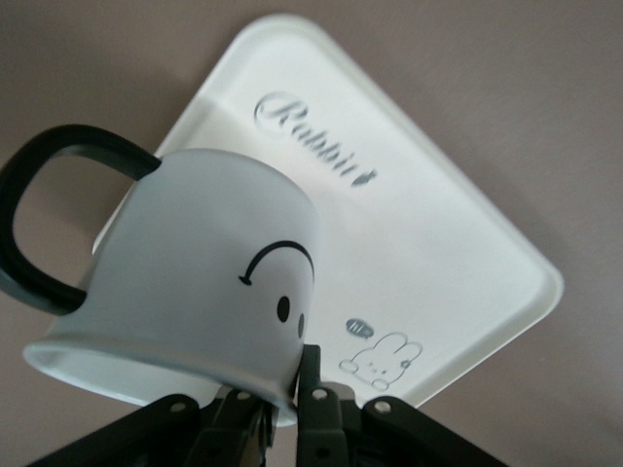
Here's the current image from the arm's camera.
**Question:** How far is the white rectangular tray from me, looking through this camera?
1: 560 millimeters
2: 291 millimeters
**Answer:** 2: 291 millimeters

